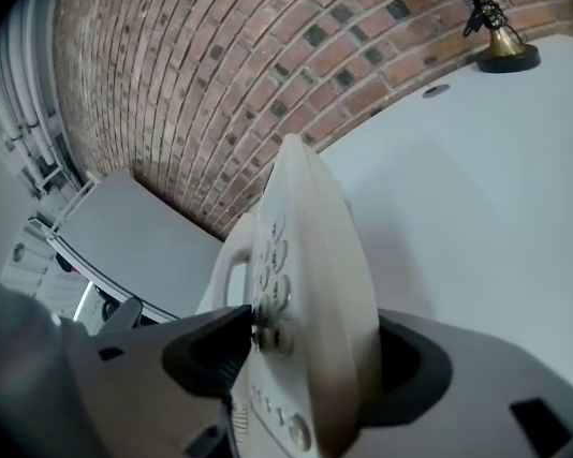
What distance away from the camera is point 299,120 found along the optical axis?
38.6 centimetres

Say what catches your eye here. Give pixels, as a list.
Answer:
- phone [308, 278]

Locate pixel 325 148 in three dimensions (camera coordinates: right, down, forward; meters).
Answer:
(0.109, -0.231, 0.426)

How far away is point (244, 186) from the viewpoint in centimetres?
64.2

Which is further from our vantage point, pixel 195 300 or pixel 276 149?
pixel 195 300

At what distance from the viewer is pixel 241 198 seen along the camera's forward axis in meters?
0.709

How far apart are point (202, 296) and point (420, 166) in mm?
959

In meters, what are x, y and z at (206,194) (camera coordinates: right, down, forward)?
(-0.392, -0.166, 0.753)

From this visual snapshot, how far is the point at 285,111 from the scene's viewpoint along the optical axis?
1.228ft

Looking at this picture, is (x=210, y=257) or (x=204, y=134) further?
(x=210, y=257)

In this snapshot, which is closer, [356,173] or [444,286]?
[444,286]

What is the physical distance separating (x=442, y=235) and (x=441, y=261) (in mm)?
22

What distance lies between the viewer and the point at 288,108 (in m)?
0.369

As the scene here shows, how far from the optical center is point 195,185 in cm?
72.0

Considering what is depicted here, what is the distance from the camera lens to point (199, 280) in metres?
0.791

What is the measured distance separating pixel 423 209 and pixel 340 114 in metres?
0.350

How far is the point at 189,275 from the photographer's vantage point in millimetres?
771

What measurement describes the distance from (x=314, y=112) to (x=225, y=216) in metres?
0.677
